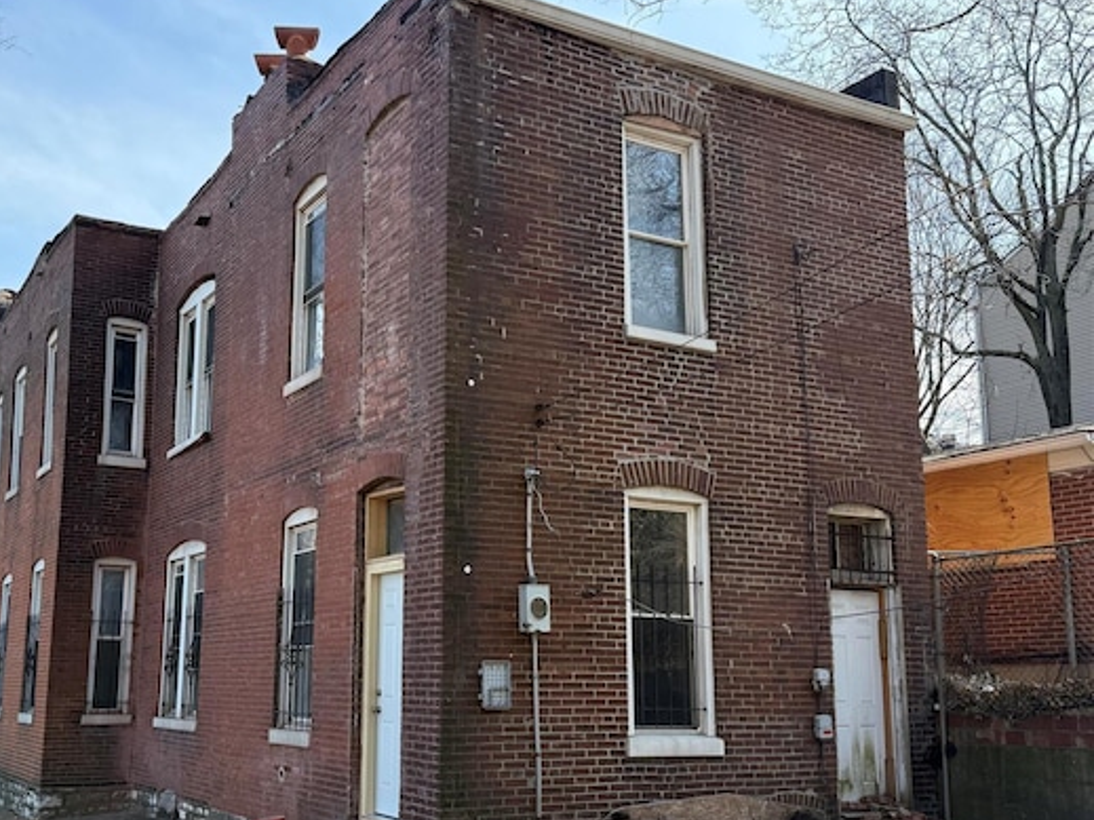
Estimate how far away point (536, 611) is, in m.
9.086
